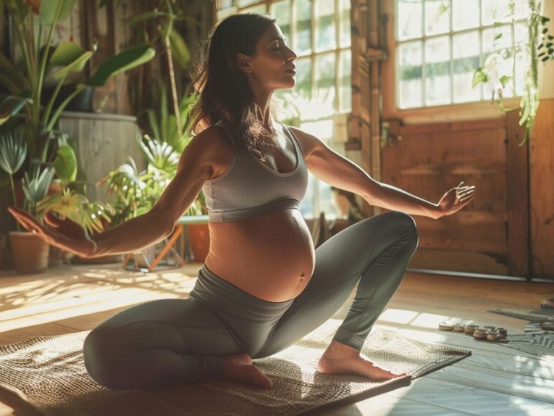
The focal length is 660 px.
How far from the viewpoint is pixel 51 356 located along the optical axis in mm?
2207

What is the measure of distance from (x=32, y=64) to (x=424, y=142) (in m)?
2.91

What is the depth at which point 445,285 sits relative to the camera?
12.6 feet

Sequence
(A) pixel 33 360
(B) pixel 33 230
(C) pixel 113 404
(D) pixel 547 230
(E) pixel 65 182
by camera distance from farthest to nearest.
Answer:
(E) pixel 65 182 > (D) pixel 547 230 > (A) pixel 33 360 > (C) pixel 113 404 > (B) pixel 33 230

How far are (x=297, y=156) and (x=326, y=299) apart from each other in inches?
16.4

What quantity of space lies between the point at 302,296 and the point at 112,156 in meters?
4.02

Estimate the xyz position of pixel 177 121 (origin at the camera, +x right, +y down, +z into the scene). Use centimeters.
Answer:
(-87, -75, 571)

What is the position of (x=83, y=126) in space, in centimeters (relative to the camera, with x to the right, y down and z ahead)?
(-158, -67, 536)

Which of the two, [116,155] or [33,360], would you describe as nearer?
[33,360]

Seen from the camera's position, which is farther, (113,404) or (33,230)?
(113,404)

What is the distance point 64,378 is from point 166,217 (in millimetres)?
738

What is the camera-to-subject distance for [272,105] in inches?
80.6

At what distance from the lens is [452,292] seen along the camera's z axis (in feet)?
11.8

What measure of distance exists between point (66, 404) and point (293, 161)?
0.87 meters

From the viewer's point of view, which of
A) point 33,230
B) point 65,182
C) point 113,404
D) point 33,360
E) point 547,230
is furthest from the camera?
point 65,182

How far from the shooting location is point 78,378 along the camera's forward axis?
1.92 meters

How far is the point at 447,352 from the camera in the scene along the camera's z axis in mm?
2216

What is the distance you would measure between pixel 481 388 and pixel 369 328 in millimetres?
350

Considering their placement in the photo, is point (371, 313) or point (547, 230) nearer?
point (371, 313)

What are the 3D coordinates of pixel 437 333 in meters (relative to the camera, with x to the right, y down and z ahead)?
(0.64, 0.49, 2.59)

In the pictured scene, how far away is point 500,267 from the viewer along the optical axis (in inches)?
161

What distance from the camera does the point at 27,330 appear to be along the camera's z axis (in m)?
2.73

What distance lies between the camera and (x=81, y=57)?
4828mm
